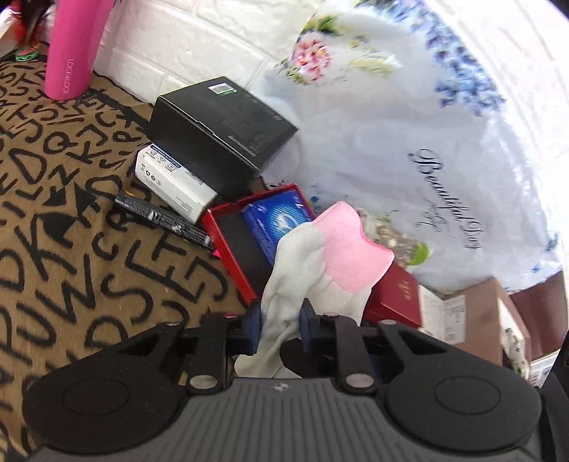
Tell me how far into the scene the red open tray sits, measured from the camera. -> 21.1 centimeters
